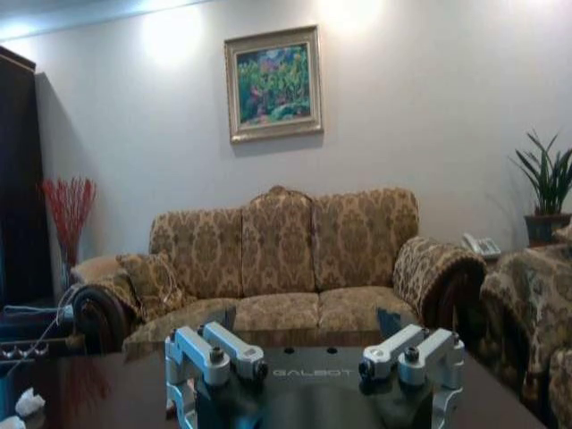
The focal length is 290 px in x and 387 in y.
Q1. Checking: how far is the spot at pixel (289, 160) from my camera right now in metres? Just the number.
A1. 2.42

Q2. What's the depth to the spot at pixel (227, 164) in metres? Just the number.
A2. 2.47

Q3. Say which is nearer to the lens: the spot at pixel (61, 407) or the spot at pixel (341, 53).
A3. spot at pixel (61, 407)

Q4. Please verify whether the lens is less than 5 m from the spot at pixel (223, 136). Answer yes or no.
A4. yes

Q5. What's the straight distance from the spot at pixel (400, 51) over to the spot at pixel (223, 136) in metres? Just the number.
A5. 1.53

